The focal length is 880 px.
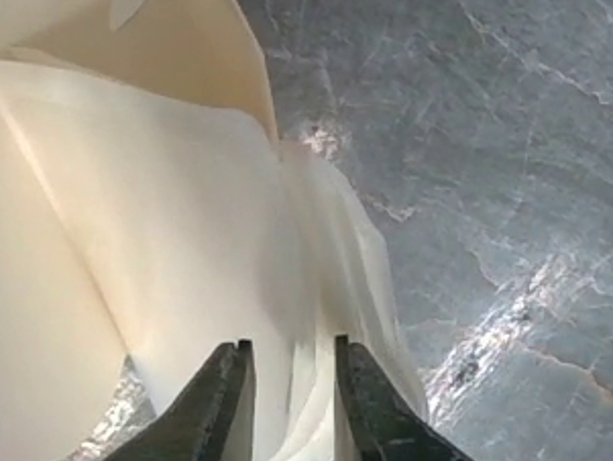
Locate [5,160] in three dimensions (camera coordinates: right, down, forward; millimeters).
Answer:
(-68, -16, 199)

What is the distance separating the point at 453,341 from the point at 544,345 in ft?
0.108

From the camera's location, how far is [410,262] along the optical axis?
26.3cm

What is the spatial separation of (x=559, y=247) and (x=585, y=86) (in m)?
0.051

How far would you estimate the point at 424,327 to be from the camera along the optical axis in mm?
274

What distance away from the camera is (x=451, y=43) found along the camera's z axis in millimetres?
240

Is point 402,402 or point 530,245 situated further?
point 530,245

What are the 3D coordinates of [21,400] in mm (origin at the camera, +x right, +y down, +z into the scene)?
(-52, 31, 158)

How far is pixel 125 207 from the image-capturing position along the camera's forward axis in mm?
208

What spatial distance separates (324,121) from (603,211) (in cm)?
9.6

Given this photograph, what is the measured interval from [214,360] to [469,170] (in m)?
0.140

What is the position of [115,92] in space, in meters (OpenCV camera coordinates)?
(-0.043, -0.031, 0.200)

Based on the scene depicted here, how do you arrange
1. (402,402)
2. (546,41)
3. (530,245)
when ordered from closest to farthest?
(402,402), (546,41), (530,245)

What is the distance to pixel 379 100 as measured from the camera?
9.51 inches

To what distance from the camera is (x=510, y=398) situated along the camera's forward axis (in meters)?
0.294

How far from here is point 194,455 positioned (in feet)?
0.307

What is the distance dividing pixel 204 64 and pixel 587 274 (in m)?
0.148

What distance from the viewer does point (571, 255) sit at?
27.6 cm

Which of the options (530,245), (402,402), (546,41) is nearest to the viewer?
(402,402)

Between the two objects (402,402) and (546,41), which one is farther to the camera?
(546,41)

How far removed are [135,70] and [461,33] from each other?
0.091m

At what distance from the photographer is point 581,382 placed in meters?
0.298
